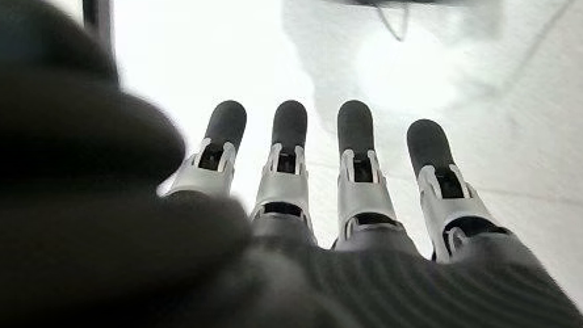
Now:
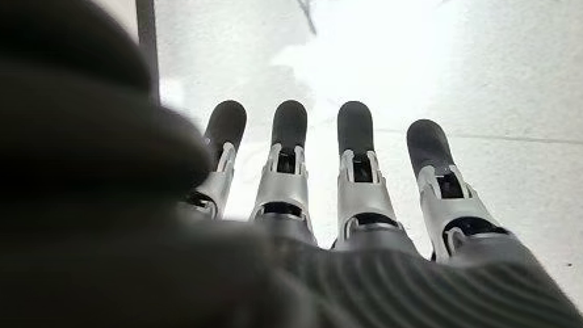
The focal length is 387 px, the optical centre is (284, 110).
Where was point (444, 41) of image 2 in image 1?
[326, 80]
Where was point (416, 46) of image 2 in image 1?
[302, 83]
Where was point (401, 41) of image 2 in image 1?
[289, 78]
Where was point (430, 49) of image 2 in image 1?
[314, 86]
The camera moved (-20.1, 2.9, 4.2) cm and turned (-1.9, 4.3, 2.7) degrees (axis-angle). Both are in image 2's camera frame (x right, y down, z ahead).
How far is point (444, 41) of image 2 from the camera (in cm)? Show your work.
Same point in image 1: (326, 80)
Lens distortion: small
With the camera's turn undone = (326, 80) rotated by (1.9, -4.3, -2.7) degrees = (295, 66)
Disparity in x = 295 − 444 = -149 px
Pixels from centre = 295 − 284 = 11 px
Depth = (focal length × move right − pixels from centre × move ahead) / disparity = (387 × (-20.1) − 11 × 4.2) / (-149) = (-7778.7 − 46.2) / (-149) = -7824.9 / (-149) = 52.5 cm
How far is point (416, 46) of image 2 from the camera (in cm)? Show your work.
Same point in image 1: (302, 83)
Lens distortion: small
With the camera's turn undone = (302, 83) rotated by (1.9, -4.3, -2.7) degrees = (271, 70)
Disparity in x = 271 − 416 = -145 px
Pixels from centre = 271 − 284 = -13 px
Depth = (focal length × move right − pixels from centre × move ahead) / disparity = (387 × (-20.1) − (-13) × 4.2) / (-145) = (-7778.7 − (-54.6)) / (-145) = -7724.1 / (-145) = 53.3 cm
